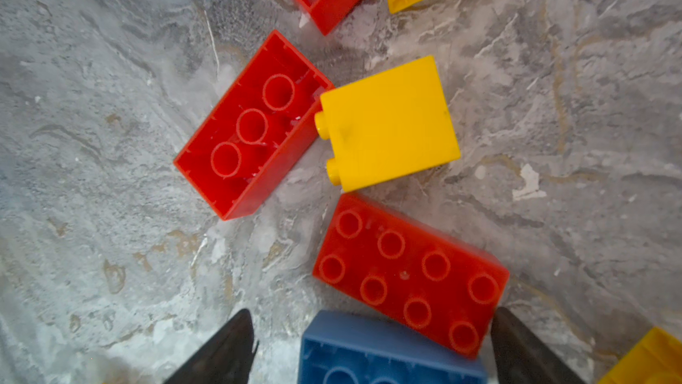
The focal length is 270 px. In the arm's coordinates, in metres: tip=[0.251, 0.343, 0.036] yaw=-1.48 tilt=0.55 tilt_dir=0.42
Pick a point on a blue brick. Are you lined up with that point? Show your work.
Blue brick: at (372, 368)
Spot straight below the gripper: (370, 317)
Gap right in the image ≈ 0.000 m
Gap up in the image ≈ -0.017 m
Image right, in the arm's axes = (cos(yaw), sin(yaw)) = (cos(-1.48), sin(-1.48)) = (0.091, -0.996)
Image up, in the arm's axes = (-sin(yaw), cos(yaw)) = (0.996, 0.091)
Move = gap right × image right + gap up × image up = 0.000 × (0.091, -0.996) + (-0.017) × (0.996, 0.091) = (-0.017, -0.002) m
Goal = tip + move = (0.251, 0.343) + (-0.017, -0.002) = (0.234, 0.341) m
Length of the move = √((-0.017)² + (-0.002)²) = 0.017 m
Lined up (within 0.02 m)? 0.017 < 0.02, so yes
